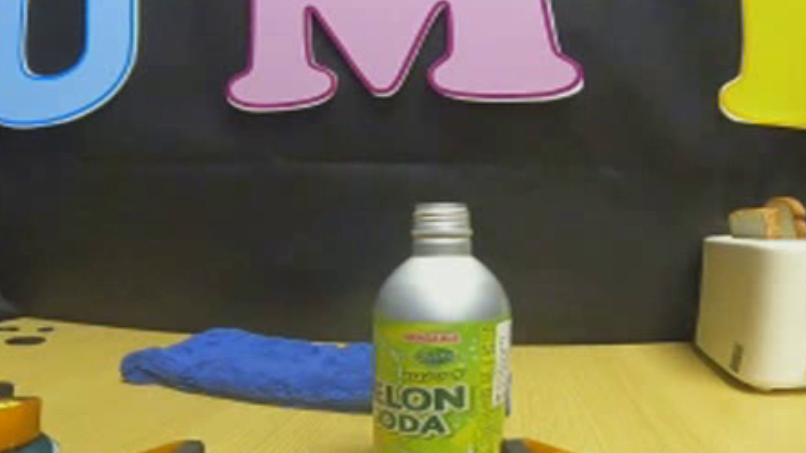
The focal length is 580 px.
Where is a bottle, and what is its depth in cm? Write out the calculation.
Pixel: (444, 313)
Endpoints: (374, 359), (511, 362)
Apparent size = sqrt((511 - 374)^2 + (362 - 359)^2) = 137 px
True size: about 6.1 cm
Distance from the camera = focal length * true size / apparent size = 580 * 6.1 / 137 = 25.8 cm
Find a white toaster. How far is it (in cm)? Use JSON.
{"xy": [783, 286], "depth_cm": 37.0}
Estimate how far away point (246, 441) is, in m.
0.379
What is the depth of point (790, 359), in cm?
37.0
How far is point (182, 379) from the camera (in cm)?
48.3
